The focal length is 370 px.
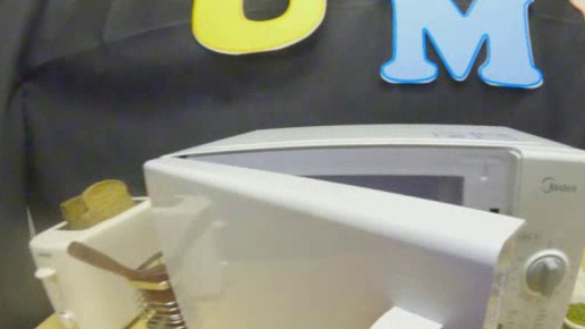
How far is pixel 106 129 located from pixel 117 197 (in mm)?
339

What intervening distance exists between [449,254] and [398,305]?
3.2cm

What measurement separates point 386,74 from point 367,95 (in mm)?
67

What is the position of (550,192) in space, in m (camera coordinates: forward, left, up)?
(0.256, -0.220, -0.017)

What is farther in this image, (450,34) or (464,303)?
(450,34)

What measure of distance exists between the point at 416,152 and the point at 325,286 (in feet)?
0.670

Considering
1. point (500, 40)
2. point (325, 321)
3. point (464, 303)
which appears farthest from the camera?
point (500, 40)

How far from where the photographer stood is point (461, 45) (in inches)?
27.85

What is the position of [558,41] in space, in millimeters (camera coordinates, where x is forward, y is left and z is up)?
(650, -589, 378)

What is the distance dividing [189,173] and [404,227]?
179 mm

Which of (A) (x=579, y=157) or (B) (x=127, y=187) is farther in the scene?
(B) (x=127, y=187)

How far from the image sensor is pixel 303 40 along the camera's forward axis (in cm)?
75.6

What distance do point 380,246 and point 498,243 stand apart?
42 mm

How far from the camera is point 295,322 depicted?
170mm

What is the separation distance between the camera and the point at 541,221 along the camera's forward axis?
0.859ft

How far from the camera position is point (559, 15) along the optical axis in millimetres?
639

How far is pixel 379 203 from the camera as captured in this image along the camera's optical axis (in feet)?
0.438

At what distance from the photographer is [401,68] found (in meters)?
0.738

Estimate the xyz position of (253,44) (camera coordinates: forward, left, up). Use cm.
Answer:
(76.0, 9.5, 30.0)

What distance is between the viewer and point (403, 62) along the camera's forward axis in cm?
73.6

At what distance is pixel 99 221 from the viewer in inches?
19.47

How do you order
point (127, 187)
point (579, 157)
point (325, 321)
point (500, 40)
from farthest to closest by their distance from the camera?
point (127, 187) > point (500, 40) > point (579, 157) > point (325, 321)

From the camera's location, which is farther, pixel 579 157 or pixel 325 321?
pixel 579 157
